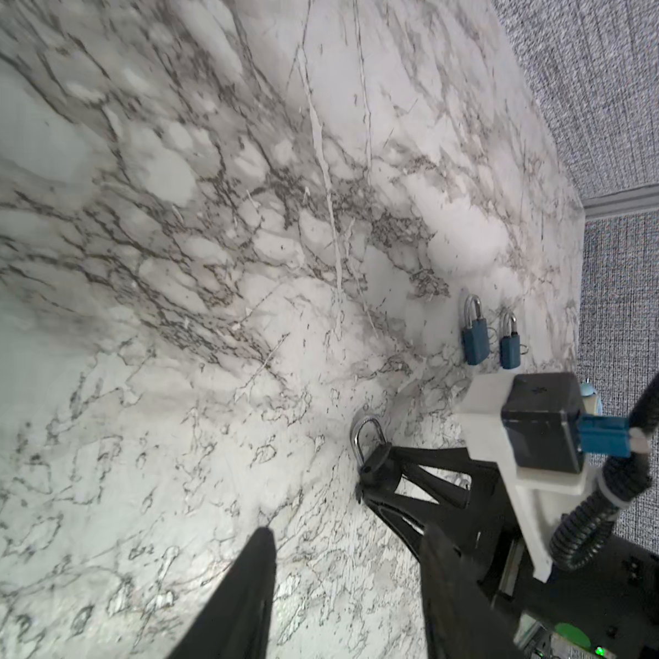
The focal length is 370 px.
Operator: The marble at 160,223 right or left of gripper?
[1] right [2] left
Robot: 2
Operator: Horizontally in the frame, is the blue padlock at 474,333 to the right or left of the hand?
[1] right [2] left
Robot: 1
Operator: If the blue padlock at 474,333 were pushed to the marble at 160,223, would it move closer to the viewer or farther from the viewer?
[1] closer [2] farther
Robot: 1
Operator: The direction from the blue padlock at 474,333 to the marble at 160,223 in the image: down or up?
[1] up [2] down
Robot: 1
